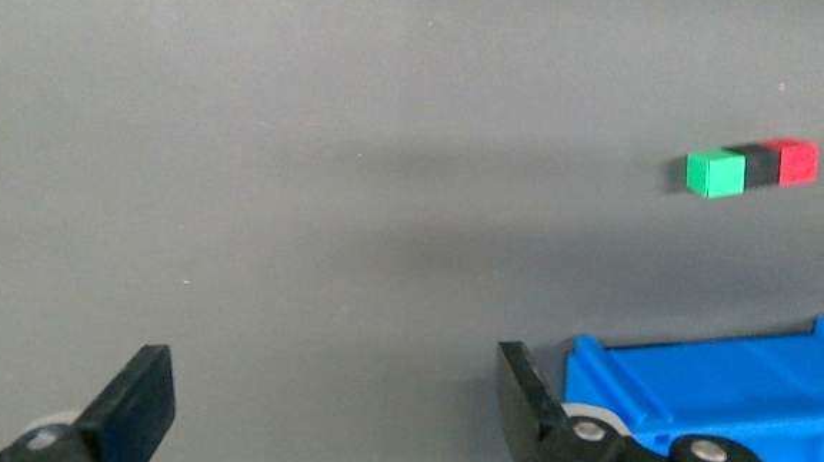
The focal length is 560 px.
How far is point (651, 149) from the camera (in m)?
0.540
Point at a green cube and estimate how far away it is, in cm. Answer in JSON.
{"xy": [714, 171], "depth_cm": 51.7}
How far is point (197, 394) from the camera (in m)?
0.567
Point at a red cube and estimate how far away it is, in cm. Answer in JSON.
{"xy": [797, 154], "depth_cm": 52.2}
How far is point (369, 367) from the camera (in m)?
0.574
